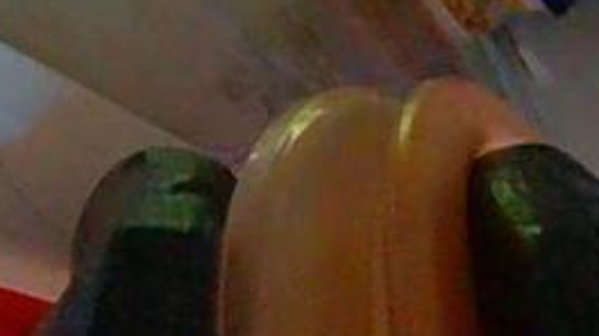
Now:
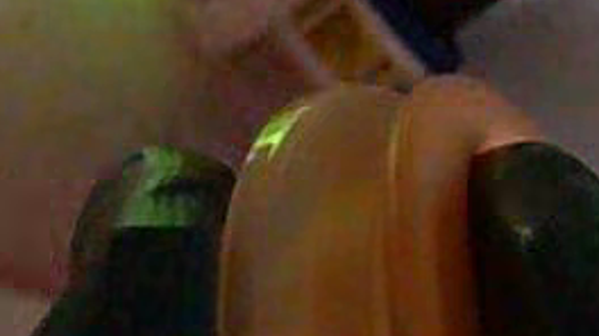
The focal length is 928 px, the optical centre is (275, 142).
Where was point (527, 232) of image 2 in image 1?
on the gripper
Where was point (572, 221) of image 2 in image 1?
on the gripper
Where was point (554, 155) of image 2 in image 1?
on the gripper
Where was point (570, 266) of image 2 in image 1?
on the gripper
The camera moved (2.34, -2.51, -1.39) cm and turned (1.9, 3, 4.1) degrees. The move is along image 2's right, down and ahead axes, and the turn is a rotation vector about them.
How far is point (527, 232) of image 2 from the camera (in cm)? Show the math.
Match in image 1: it moves with the camera, so can't triangulate
Estimated depth ≈ 7.1 cm
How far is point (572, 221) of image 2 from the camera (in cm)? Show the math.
Match in image 1: it moves with the camera, so can't triangulate
Estimated depth ≈ 7.2 cm
